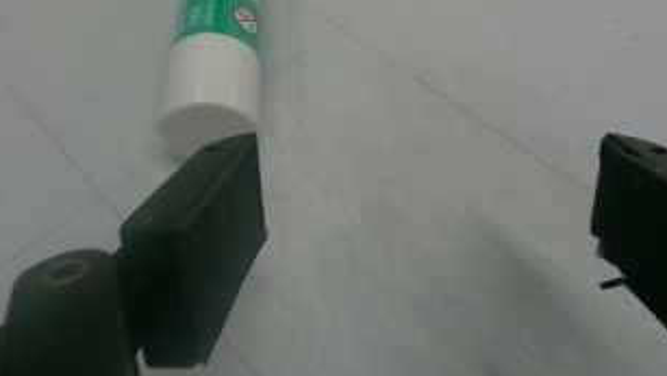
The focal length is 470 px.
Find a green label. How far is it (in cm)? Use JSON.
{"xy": [218, 11], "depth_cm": 13.6}
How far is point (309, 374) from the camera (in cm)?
10.6
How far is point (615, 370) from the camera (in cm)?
10.9
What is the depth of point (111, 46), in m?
0.161
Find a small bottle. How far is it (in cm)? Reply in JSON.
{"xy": [216, 72], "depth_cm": 12.4}
